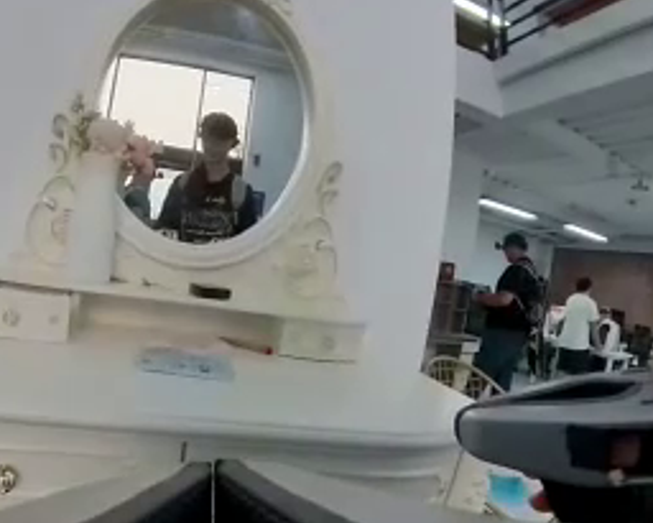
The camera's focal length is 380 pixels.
* **distance the point at (253, 72) to the small drawer at pixel (19, 312):** 27.3 in
* **camera range to the point at (559, 264):** 225.8 in
* **the small drawer at pixel (19, 312) camera range:** 17.4 in
* **more distant: the point at (388, 31) or the point at (519, 19):** the point at (519, 19)
* **the point at (123, 463) depth estimate:** 13.7 in
* **the point at (363, 371) depth from viewpoint:** 28.7 in
* **sensor-to-point at (343, 251) distance:** 34.6 in
* **the point at (388, 31) distance from the point at (519, 19):** 129.7 in
